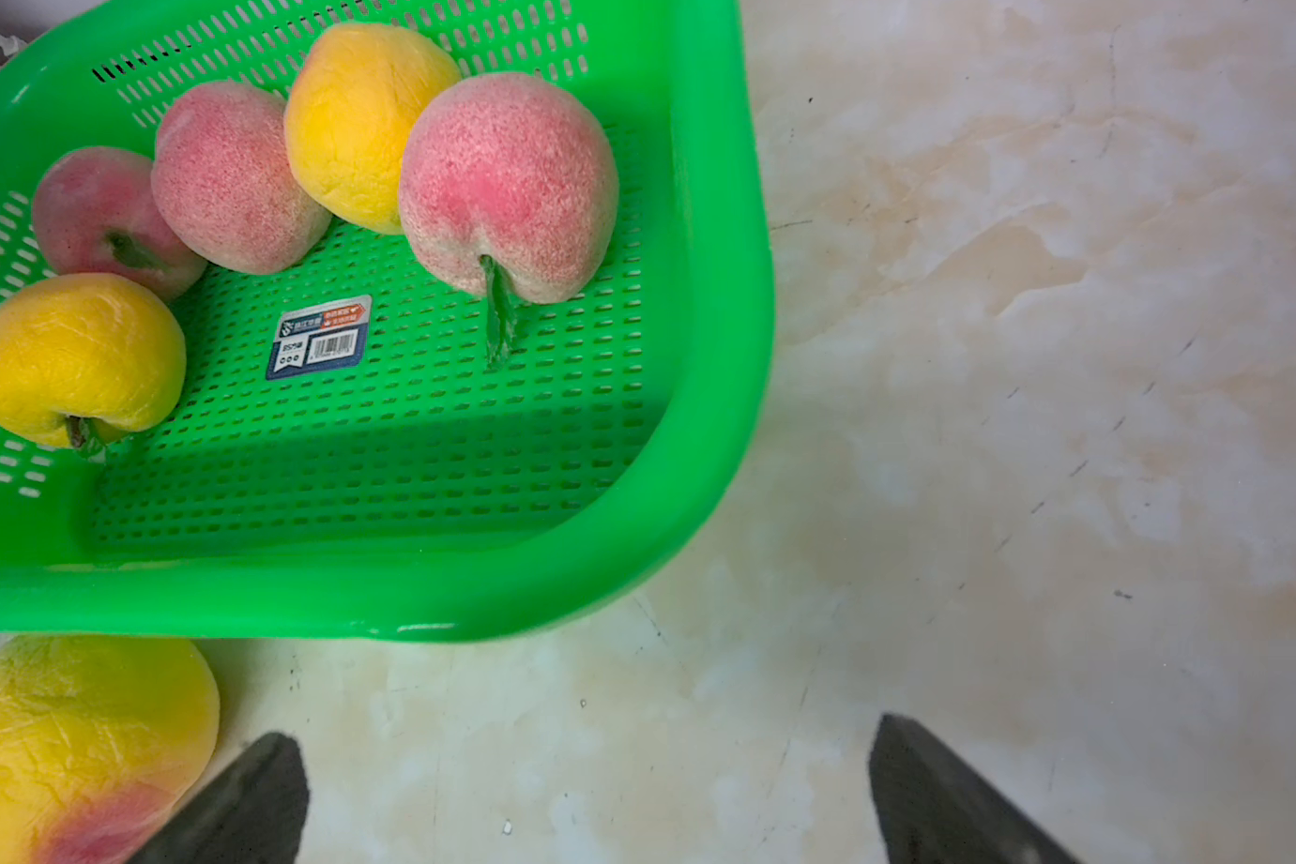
> Can you see whether the green basket or the small label at 322,335 is farther from the camera? Reply in plain English.
Seen from the camera, of the green basket and the small label at 322,335 the further one is the small label.
> Let's figure out how wide the pink peach at 510,178 is. Reply in plain English.
The physical width of the pink peach at 510,178 comes out to 74 mm.
> What's the camera's distance to the pink peach at 510,178? Reply in plain English.
The z-distance from the camera to the pink peach at 510,178 is 205 mm.
